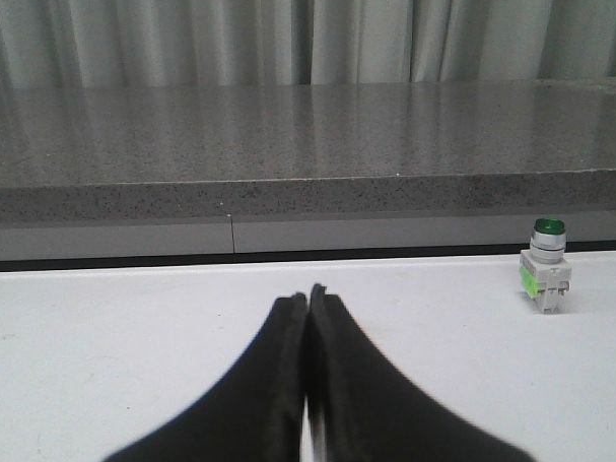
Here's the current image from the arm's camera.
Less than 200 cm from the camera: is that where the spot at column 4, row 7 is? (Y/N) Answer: Y
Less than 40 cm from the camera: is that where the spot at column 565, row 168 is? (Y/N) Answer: N
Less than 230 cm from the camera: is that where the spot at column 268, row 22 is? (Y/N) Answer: Y
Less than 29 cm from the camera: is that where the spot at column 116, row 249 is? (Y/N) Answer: N
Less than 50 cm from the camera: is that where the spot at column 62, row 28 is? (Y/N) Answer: N
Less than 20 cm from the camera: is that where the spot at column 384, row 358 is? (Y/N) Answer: Y
